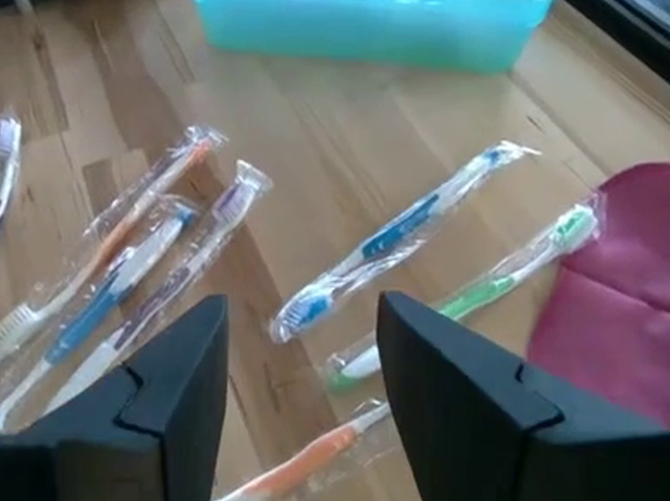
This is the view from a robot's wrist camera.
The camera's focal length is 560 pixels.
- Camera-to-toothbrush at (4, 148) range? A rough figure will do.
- I'd estimate 381 mm.
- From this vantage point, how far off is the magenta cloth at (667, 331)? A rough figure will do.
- About 287 mm from the camera.
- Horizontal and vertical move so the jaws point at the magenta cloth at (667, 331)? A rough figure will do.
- I'd say 201 mm right and 102 mm down.
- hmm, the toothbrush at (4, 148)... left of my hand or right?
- For the toothbrush at (4, 148), it's left.
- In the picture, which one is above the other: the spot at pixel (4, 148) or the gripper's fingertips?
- The spot at pixel (4, 148) appears above the gripper's fingertips in the picture.
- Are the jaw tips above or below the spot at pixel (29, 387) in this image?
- The jaw tips appear above the spot at pixel (29, 387) in the image.
